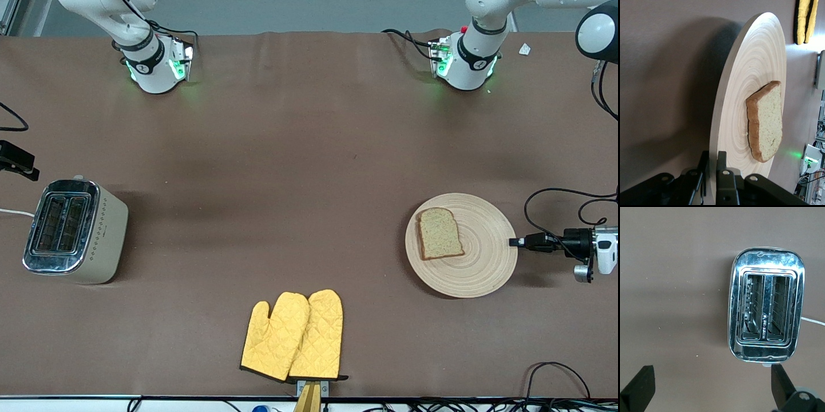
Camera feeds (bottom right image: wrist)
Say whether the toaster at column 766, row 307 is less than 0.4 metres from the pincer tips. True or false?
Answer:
True.
